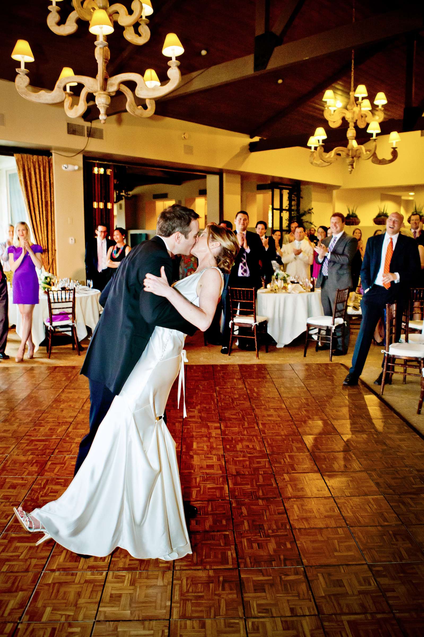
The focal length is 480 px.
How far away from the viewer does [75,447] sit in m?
3.32

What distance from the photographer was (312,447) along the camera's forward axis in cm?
337

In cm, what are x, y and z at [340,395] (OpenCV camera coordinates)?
(121, 73, 454)

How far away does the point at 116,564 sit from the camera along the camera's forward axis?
213cm

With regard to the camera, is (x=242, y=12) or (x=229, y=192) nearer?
(x=242, y=12)

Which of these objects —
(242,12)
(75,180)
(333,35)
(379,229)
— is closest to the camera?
(333,35)

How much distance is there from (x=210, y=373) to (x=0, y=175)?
22.7ft

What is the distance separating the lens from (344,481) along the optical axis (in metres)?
2.88

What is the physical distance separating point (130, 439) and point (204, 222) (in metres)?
12.6

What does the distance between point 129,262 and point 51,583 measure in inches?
53.9

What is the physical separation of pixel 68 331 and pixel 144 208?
10.1 metres

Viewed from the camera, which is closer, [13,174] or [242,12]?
[242,12]

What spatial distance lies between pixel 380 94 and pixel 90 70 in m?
4.43

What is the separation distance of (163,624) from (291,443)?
5.99 feet

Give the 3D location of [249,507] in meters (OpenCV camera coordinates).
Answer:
(0.20, 1.03, 2.61)

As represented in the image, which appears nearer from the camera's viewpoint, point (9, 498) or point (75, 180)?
point (9, 498)

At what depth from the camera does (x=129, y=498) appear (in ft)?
6.66

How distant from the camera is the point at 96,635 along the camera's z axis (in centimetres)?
174

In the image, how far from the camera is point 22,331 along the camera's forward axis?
596 centimetres

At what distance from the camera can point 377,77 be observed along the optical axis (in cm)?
975

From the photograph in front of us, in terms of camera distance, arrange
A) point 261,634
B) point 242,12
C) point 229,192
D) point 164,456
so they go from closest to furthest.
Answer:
point 261,634
point 164,456
point 242,12
point 229,192

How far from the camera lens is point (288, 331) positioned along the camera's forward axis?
6641 mm

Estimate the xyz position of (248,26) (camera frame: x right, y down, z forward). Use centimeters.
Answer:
(57, -455, 750)
